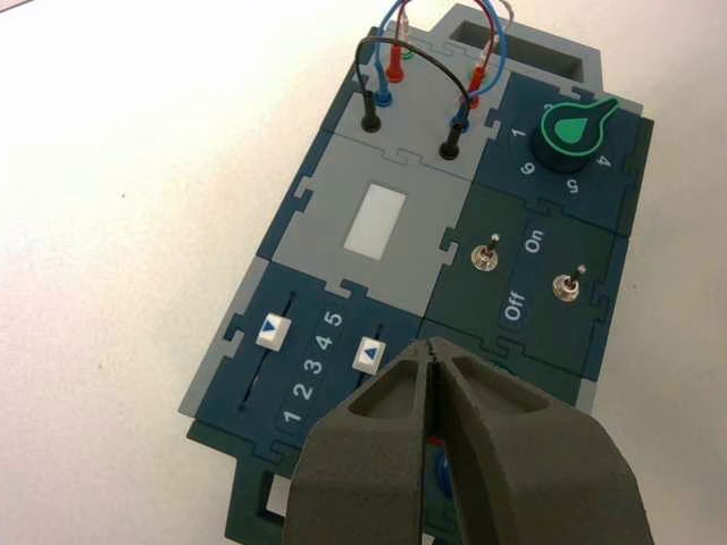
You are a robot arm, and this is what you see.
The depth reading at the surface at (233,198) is 41.7 centimeters.
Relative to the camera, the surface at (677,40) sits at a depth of 46.9 centimeters.
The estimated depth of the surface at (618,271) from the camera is 30.3 centimeters.
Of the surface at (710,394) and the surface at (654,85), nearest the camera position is the surface at (710,394).
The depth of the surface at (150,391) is 36.8 centimeters.
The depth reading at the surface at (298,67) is 45.9 centimeters.
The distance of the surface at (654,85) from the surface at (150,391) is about 51.6 centimeters.
